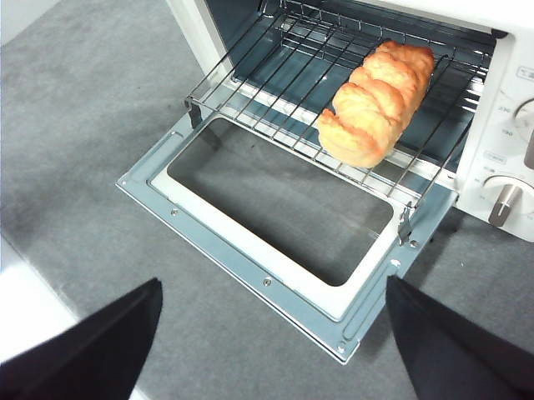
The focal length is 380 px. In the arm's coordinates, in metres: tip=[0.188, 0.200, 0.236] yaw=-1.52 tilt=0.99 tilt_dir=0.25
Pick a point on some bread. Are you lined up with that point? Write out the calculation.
Bread: at (375, 106)
Spot straight below the gripper: (352, 385)
Offset right in the image: about 0.049 m
Offset up in the image: about 0.165 m
Image right, in the arm's axes = (cos(yaw), sin(yaw)) = (cos(-1.52), sin(-1.52)) = (0.051, -0.999)
Image up, in the arm's axes = (-sin(yaw), cos(yaw)) = (0.999, 0.051)
Move = offset right * image right + offset up * image up = 0.049 * (0.051, -0.999) + 0.165 * (0.999, 0.051) = (0.167, -0.041) m
New position = tip + move = (0.188, 0.200) + (0.167, -0.041) = (0.355, 0.159) m
Distance to move = sqrt(0.167^2 + (-0.041)^2) = 0.172 m
Lined up (within 0.02 m)? 0.172 >= 0.02, so no
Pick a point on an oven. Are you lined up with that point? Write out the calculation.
Oven: at (310, 229)
Spot straight below the gripper: (352, 385)
Offset right in the image: about -0.024 m
Offset up in the image: about 0.140 m
Image right, in the arm's axes = (cos(yaw), sin(yaw)) = (cos(-1.52), sin(-1.52)) = (0.051, -0.999)
Image up, in the arm's axes = (-sin(yaw), cos(yaw)) = (0.999, 0.051)
Move = offset right * image right + offset up * image up = -0.024 * (0.051, -0.999) + 0.140 * (0.999, 0.051) = (0.139, 0.031) m
New position = tip + move = (0.188, 0.200) + (0.139, 0.031) = (0.327, 0.231) m
Distance to move = sqrt(0.139^2 + 0.031^2) = 0.142 m
Lined up (within 0.02 m)? 0.142 >= 0.02, so no
